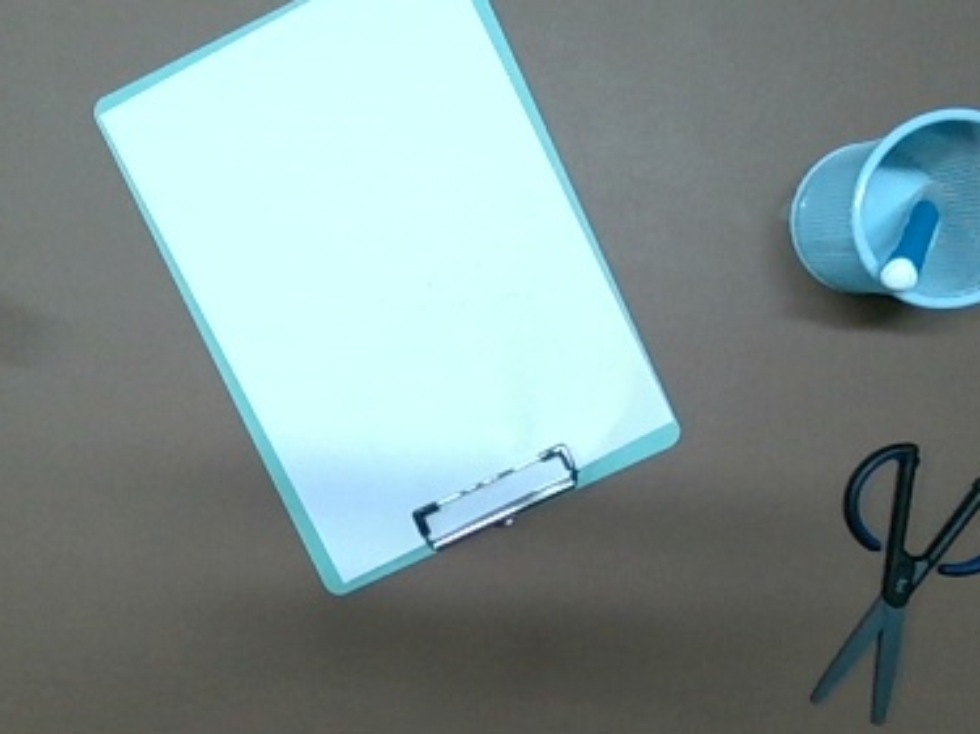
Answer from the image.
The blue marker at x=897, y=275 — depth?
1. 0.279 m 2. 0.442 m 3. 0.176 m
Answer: 2
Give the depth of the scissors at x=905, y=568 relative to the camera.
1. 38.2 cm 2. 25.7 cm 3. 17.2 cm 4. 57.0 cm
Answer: 4
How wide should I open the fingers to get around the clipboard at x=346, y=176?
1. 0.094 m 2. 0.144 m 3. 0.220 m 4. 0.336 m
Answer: 3
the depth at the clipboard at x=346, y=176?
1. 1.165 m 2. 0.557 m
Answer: 2
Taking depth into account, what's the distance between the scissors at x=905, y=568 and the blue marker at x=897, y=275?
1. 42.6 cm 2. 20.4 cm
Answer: 2
